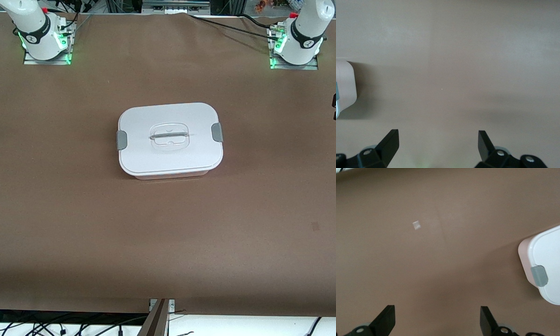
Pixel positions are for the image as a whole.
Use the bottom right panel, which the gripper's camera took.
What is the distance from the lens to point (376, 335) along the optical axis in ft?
0.29

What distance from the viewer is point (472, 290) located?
0.60 metres

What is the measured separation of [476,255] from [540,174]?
1.285 ft

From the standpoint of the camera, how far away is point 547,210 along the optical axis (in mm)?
564

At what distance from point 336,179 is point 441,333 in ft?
2.48

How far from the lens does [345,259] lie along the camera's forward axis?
0.60m

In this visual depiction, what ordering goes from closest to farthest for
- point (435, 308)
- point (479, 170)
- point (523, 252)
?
point (523, 252) < point (479, 170) < point (435, 308)

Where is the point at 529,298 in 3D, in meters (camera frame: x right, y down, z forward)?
(0.338, 0.195, 0.593)

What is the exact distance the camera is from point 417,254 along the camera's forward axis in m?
0.59

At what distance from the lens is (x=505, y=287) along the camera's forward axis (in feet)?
1.94

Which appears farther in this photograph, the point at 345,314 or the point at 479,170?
the point at 345,314

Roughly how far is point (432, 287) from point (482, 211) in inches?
14.47

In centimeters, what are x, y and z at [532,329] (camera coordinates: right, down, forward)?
(35.9, 32.7, 60.4)

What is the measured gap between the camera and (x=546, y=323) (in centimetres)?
60.0

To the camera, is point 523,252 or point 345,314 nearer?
point 523,252

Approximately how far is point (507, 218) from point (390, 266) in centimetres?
51.1

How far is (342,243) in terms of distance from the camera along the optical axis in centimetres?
59.1
